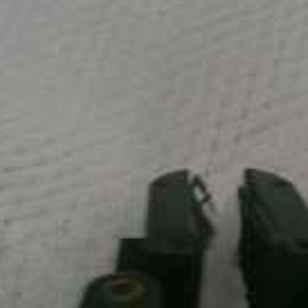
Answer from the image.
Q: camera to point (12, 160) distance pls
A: about 0.136 m
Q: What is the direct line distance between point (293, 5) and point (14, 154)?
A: about 0.096 m
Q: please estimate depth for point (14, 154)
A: about 0.137 m
